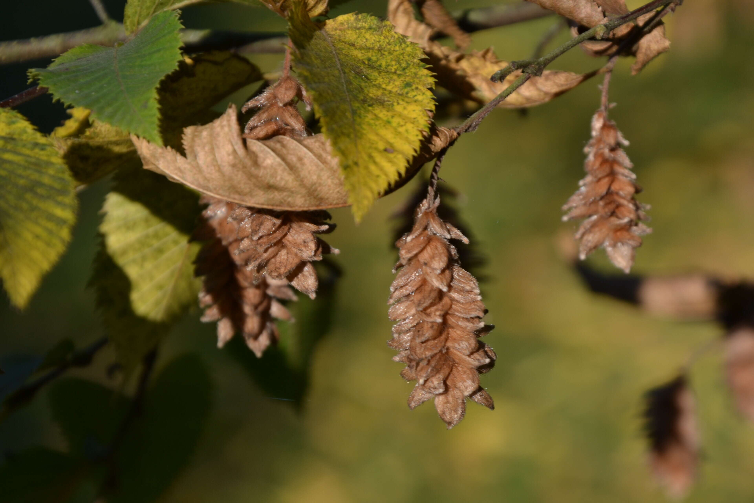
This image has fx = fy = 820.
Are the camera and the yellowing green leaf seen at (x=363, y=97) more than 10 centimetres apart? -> Yes.
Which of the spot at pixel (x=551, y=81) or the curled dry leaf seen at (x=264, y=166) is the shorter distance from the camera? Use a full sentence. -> Of the spot at pixel (x=551, y=81) and the curled dry leaf seen at (x=264, y=166), the camera is closer to the curled dry leaf seen at (x=264, y=166).
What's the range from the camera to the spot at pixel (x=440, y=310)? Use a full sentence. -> The distance between the camera and the spot at pixel (x=440, y=310) comes out to 18.7 centimetres.
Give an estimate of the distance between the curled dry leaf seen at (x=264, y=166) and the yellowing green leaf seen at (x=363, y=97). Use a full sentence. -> The distance from the curled dry leaf seen at (x=264, y=166) to the yellowing green leaf seen at (x=363, y=97) is 2.6 centimetres.
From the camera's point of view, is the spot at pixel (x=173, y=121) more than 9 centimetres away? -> Yes.
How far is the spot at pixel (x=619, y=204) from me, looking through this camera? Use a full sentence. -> The spot at pixel (x=619, y=204) lies at roughly 22.1 centimetres from the camera.
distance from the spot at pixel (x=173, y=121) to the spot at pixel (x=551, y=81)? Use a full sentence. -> The actual distance between the spot at pixel (x=173, y=121) and the spot at pixel (x=551, y=81) is close to 9.8 centimetres.
